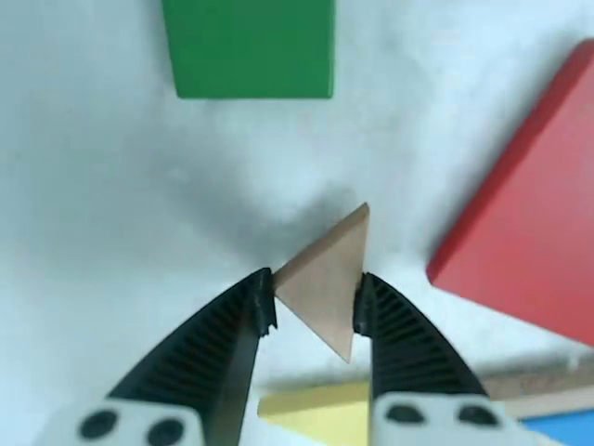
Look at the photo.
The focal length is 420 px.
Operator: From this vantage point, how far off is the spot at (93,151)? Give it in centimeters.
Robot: Roughly 11.2 centimeters.
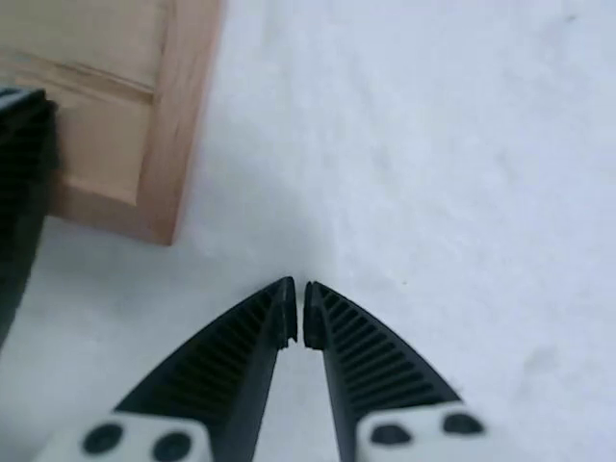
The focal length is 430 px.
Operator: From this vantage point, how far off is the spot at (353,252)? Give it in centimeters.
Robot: Roughly 12.3 centimeters.
